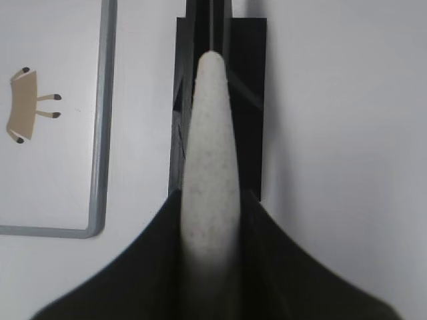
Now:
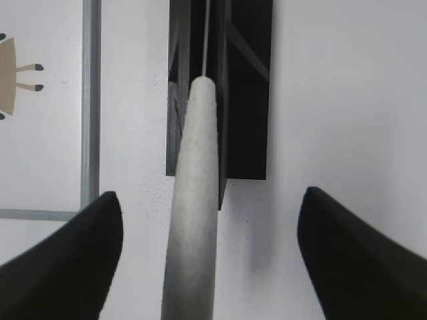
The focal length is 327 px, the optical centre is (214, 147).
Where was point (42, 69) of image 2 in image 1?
[60, 98]
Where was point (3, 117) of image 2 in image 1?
[22, 141]
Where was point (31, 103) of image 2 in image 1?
[48, 129]
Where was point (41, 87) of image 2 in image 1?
[58, 114]
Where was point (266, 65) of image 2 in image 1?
[260, 98]
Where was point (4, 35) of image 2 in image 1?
[27, 69]
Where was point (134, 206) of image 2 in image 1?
[138, 226]
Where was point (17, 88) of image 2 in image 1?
[37, 115]
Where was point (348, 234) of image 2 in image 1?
on the gripper
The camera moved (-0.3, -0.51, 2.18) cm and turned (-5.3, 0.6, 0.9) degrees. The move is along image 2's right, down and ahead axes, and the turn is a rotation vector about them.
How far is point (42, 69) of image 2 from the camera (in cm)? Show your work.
In image 1: (60, 98)
Lens distortion: small
Corrected for the turn = (60, 98) rotated by (5.3, -0.6, -0.9) degrees = (52, 69)
Disparity in x = 52 - 42 = 10 px
Pixels from centre = 52 - 214 = -162 px
Depth = (focal length × move right - pixels from centre × move ahead) / disparity = (327 × (-0.3) - (-162) × 2.18) / 10 = (-98.1 - (-353.16)) / 10 = 255.06 / 10 = 25.5 cm
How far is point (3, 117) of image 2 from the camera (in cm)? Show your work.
In image 1: (22, 141)
Lens distortion: small
Corrected for the turn = (22, 141) rotated by (5.3, -0.6, -0.9) degrees = (16, 114)
Disparity in x = 16 - 3 = 13 px
Pixels from centre = 16 - 214 = -198 px
Depth = (focal length × move right - pixels from centre × move ahead) / disparity = (327 × (-0.3) - (-198) × 2.18) / 13 = (-98.1 - (-431.64)) / 13 = 333.54 / 13 = 25.7 cm
